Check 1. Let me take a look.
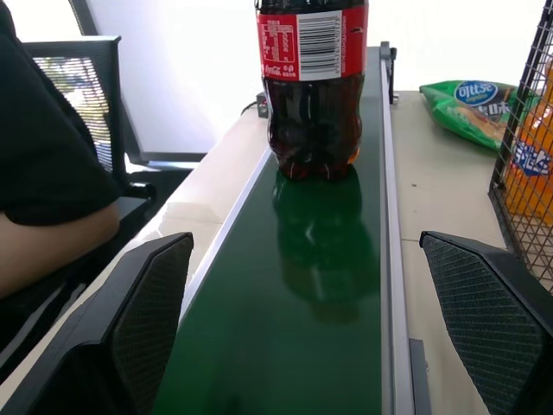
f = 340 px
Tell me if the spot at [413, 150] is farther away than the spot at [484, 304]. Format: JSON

{"estimate": true}

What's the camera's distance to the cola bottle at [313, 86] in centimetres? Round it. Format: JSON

{"estimate_cm": 19}

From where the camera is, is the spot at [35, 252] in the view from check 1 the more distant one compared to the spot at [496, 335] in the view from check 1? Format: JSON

{"estimate": true}

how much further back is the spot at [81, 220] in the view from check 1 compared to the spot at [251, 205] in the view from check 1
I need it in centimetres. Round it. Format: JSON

{"estimate_cm": 22}

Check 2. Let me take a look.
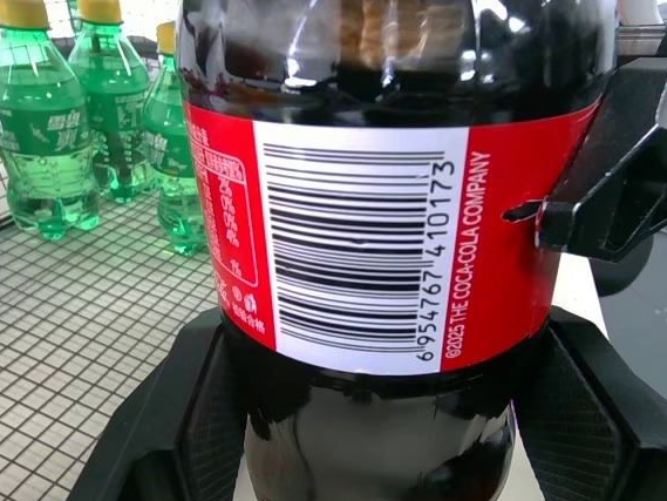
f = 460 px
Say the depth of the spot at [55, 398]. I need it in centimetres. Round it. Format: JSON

{"estimate_cm": 24}

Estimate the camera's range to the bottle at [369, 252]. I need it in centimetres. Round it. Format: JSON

{"estimate_cm": 6}

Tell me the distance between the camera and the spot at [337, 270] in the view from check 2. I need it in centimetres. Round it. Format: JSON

{"estimate_cm": 6}

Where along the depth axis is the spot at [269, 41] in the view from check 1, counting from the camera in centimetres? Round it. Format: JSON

{"estimate_cm": 19}

